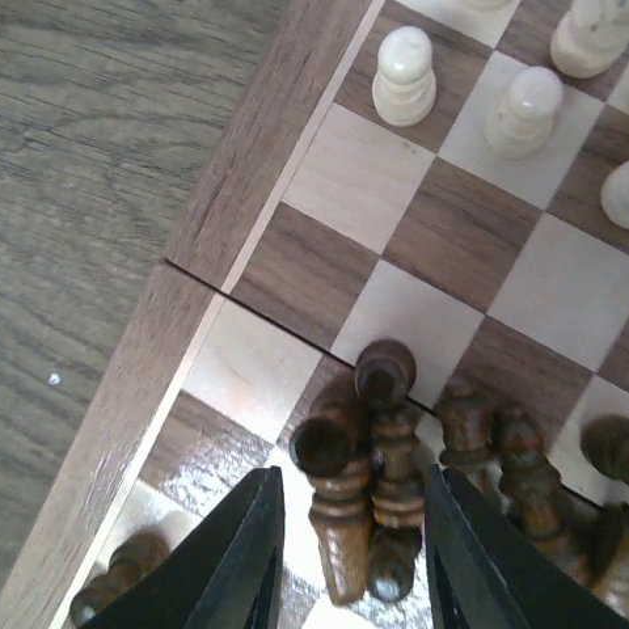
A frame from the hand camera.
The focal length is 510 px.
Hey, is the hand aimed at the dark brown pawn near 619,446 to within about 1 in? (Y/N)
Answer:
N
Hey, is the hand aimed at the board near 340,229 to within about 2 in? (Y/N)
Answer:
Y
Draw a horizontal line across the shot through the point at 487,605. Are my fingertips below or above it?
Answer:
above
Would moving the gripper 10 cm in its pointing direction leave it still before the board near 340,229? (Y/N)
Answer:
N
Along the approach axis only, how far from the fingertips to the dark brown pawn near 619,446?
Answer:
1.9 cm
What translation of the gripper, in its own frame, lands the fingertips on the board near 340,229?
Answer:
left by 0.4 cm, then up by 3.5 cm, then forward by 6.0 cm
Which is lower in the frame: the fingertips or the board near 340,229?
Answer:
the fingertips
